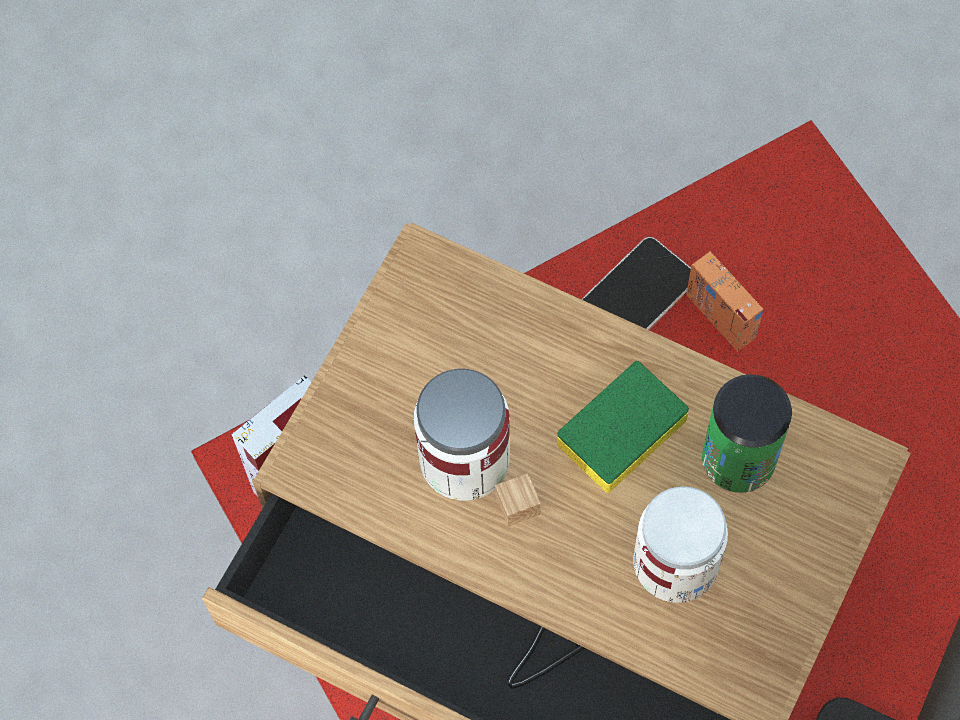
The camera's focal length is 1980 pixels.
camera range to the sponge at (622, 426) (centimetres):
175
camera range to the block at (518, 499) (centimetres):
173
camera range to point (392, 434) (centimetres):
179
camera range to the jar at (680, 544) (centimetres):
163
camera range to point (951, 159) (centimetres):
292
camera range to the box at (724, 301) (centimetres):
208
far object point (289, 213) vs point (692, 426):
point (289, 213)
